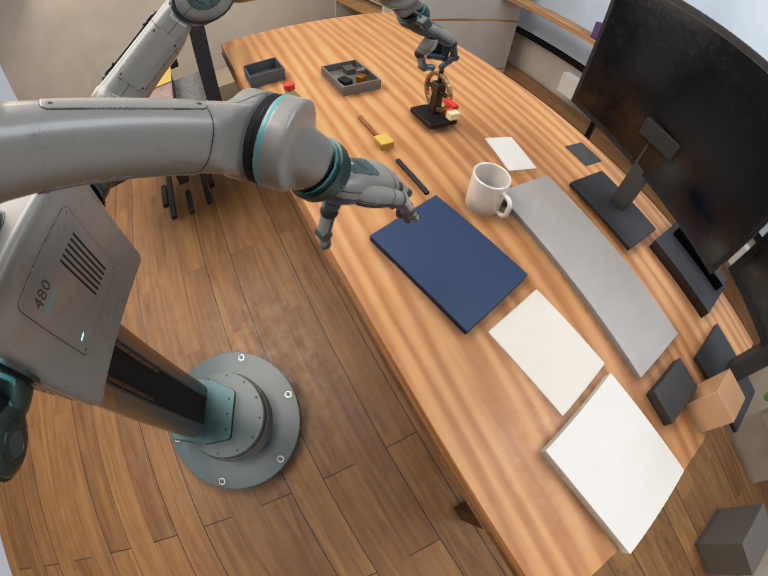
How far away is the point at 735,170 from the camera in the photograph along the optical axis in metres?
0.441

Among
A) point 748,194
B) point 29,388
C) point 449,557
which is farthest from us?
point 449,557

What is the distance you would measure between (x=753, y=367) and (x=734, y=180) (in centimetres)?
45.9

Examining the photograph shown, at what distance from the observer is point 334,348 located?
4.569 feet

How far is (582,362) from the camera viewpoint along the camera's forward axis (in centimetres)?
61.9

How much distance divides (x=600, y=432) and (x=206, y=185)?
6.485ft

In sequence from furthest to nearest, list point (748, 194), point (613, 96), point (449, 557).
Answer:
point (449, 557) > point (613, 96) > point (748, 194)

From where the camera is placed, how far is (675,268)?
2.412 feet

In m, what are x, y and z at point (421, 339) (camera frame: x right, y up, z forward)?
(0.068, -0.094, 0.635)

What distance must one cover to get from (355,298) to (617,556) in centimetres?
155.8

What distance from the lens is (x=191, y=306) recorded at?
144.0 cm

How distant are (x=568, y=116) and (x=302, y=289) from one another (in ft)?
8.607

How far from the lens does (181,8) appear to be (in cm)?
31.1

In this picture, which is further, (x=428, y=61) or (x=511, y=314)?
(x=428, y=61)

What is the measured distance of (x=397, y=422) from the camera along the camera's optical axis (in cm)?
125.9

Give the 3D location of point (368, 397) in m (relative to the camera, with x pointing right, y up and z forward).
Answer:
(-0.059, -0.418, 1.301)

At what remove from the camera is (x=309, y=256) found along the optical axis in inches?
63.24

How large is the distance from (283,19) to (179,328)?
2.899 m

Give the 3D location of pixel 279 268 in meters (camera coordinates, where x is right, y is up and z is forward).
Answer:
(-0.478, 0.089, 1.565)

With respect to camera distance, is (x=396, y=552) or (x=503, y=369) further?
(x=396, y=552)

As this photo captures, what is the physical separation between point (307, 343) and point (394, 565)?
0.932 meters

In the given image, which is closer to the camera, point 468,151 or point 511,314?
point 511,314

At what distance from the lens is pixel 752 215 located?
0.426m
